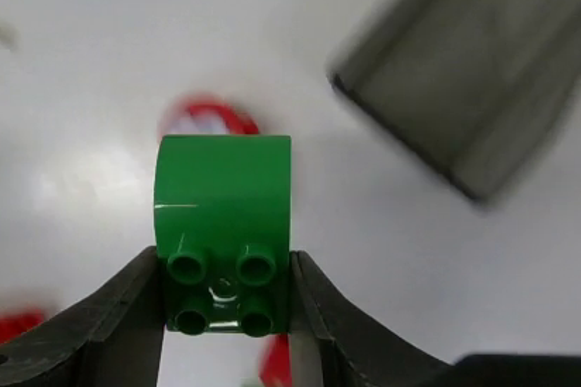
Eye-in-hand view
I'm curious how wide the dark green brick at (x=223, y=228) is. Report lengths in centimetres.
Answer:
I'd say 3.1 centimetres.
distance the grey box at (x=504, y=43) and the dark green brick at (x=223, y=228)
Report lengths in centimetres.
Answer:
~20.3 centimetres
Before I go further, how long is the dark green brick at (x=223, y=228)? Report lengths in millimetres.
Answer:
It's 50 millimetres long.
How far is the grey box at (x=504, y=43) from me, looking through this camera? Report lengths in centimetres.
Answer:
I'd estimate 26.4 centimetres.
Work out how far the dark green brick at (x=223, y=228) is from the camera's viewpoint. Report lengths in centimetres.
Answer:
That's 12.8 centimetres.
